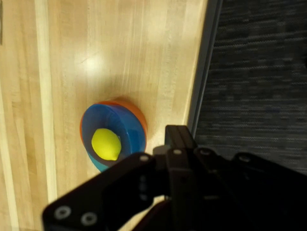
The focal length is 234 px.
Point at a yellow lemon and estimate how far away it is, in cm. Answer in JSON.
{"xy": [105, 144], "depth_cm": 38.1}
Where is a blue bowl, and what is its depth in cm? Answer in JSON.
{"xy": [129, 128], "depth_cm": 33.1}
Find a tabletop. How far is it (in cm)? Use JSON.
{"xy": [138, 57], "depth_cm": 37.5}
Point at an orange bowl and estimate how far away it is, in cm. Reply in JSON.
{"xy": [140, 113], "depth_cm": 38.6}
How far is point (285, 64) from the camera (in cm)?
118.1
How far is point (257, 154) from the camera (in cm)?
138.0
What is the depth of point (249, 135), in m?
1.36
